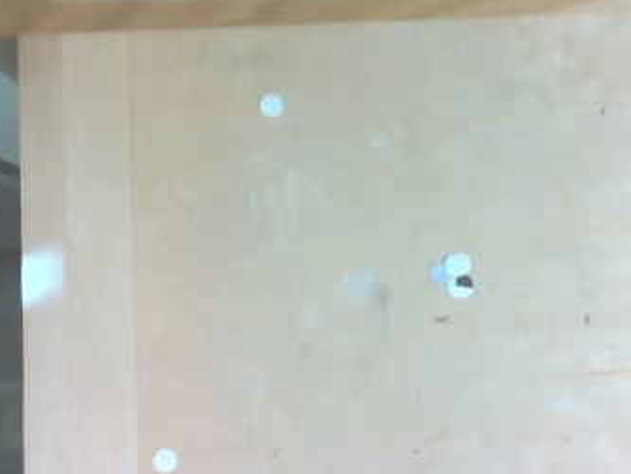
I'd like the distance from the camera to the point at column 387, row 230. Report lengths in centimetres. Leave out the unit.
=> 38.5
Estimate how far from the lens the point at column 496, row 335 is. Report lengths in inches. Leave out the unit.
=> 15.0
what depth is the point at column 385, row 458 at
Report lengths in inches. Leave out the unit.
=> 15.0
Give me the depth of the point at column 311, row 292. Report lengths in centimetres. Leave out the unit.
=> 38.5
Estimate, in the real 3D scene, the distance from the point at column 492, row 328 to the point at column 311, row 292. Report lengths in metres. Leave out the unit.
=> 0.062
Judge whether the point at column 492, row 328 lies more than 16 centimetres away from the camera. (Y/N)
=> Y
